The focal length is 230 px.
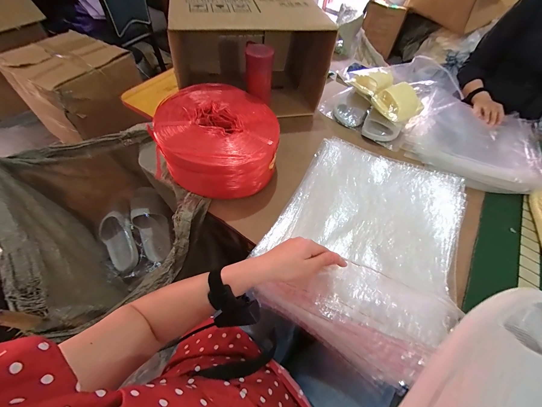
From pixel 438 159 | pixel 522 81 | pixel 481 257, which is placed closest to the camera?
pixel 481 257

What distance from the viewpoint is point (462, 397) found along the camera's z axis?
0.191 metres

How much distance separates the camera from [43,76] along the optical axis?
3.676ft

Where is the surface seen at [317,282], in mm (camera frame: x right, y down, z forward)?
(82, 140, 415)

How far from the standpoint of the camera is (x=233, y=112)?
56.5 cm

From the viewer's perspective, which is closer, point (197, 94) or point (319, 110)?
point (197, 94)

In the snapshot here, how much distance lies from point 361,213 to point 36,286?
2.277 feet

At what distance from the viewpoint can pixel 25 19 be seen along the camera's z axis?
118.8cm

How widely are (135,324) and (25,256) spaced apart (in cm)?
38.2

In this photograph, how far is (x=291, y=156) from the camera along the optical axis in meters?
0.718

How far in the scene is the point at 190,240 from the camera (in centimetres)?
53.8

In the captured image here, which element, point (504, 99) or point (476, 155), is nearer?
point (476, 155)

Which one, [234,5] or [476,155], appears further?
[476,155]

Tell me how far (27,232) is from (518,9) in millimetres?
1721

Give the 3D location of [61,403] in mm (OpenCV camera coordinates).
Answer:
(-158, 151, 177)

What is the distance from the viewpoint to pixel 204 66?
0.761 meters

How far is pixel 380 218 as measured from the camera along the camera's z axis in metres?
0.503

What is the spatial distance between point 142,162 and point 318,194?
47.2cm

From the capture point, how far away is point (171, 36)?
1.733 feet

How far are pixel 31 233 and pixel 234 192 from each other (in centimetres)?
45.9

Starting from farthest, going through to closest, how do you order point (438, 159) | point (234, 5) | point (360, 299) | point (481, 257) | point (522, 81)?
point (522, 81) > point (438, 159) > point (234, 5) > point (481, 257) > point (360, 299)

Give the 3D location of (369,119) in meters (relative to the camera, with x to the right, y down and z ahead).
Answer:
(0.316, -0.269, 0.753)

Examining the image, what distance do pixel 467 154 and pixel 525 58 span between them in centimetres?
64.5
